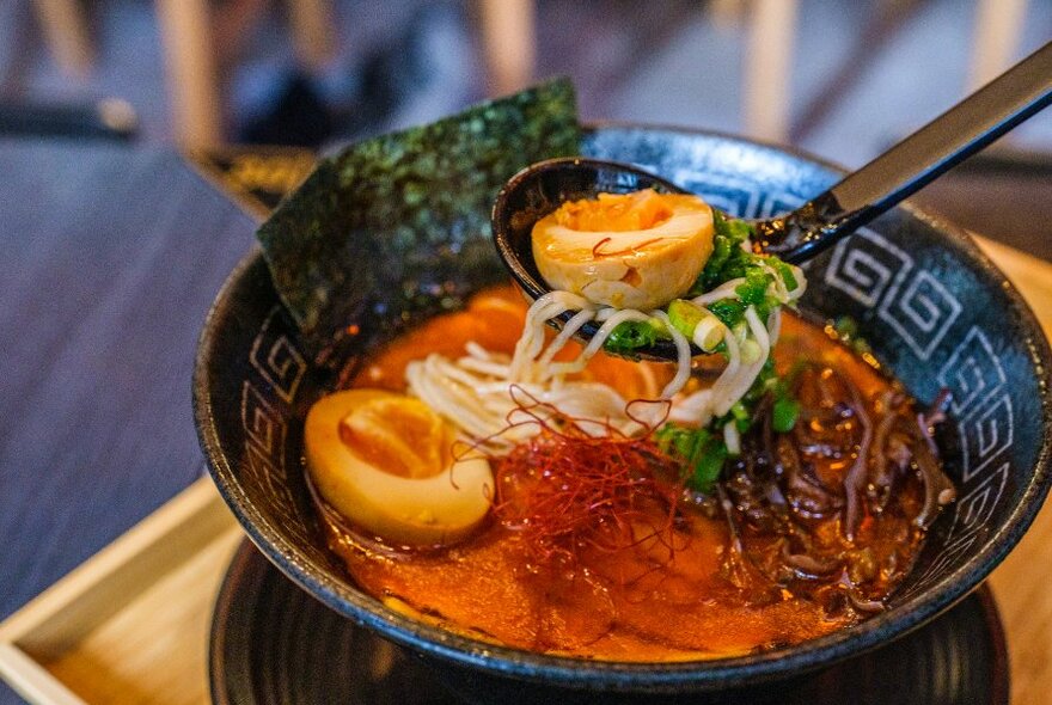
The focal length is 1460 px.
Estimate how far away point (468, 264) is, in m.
0.45
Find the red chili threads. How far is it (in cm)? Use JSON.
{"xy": [583, 488], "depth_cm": 36.8}
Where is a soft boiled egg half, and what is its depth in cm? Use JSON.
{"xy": [395, 469], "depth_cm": 36.9}
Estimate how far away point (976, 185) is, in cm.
53.5
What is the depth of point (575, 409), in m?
0.39
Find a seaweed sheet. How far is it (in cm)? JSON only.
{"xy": [408, 206], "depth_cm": 43.4}
